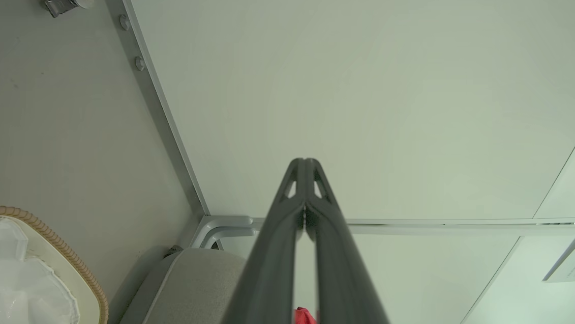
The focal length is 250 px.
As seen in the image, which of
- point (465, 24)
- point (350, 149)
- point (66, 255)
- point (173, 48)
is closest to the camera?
point (66, 255)

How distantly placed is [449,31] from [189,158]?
734 millimetres

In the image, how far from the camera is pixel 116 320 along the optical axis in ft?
1.886

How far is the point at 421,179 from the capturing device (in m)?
0.714

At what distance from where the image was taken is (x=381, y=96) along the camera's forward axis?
0.579 m

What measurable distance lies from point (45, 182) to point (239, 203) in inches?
20.34

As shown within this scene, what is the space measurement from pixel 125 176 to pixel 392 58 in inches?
26.93

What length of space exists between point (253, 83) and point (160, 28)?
0.766 feet

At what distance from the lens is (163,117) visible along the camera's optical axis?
29.85 inches

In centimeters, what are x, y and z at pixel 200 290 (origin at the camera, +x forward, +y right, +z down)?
(57.8, -19.9, 29.4)

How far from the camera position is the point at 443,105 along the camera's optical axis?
567mm

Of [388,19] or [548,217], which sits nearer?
[388,19]

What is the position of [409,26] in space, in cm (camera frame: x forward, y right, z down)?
(47.8, 24.9, -27.6)

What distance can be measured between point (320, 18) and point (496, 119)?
0.484 m

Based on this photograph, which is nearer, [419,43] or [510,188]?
[419,43]

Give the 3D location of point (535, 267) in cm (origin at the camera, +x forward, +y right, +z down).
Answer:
(85.6, 92.6, 39.7)

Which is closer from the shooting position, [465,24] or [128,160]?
[465,24]

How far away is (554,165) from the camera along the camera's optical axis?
617 millimetres

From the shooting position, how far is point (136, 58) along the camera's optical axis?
638 mm

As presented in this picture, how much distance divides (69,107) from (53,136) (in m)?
0.066

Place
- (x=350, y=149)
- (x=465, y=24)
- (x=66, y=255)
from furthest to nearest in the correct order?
(x=350, y=149) > (x=465, y=24) > (x=66, y=255)

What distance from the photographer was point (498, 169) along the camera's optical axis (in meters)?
0.649

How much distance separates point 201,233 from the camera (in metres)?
0.875
